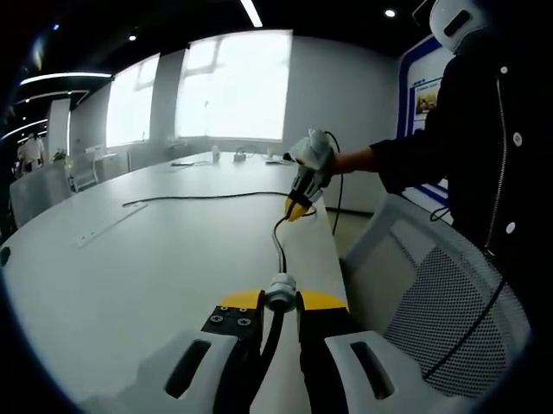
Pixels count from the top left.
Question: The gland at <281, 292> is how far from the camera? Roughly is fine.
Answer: 4 inches

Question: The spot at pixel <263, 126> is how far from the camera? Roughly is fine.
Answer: 88 inches

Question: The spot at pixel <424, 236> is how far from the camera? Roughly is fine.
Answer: 8 inches

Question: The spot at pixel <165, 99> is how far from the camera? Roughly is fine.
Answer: 85 inches

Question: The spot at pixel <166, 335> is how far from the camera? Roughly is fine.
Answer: 6 inches

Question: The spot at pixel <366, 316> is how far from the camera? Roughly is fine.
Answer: 8 inches

